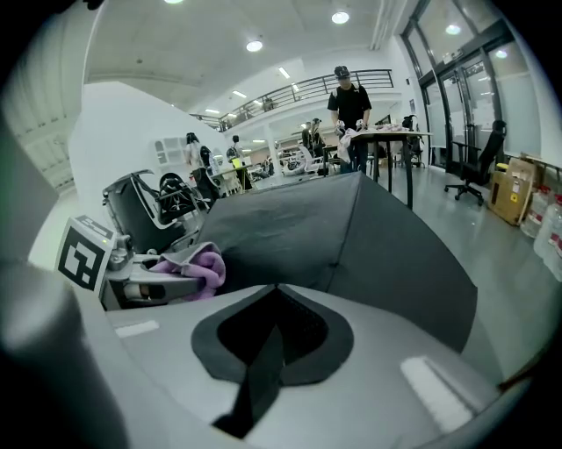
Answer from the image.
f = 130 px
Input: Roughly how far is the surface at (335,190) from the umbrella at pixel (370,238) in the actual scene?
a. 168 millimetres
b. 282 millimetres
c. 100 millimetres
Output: c. 100 millimetres
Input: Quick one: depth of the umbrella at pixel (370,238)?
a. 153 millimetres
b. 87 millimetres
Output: a. 153 millimetres
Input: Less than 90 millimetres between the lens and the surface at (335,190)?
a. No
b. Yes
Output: a. No
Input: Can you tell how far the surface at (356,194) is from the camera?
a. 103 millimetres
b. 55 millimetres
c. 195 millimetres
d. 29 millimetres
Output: c. 195 millimetres
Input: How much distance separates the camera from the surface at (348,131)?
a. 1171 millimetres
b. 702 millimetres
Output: a. 1171 millimetres
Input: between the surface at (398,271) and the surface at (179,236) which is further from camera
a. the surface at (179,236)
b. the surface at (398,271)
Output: a. the surface at (179,236)
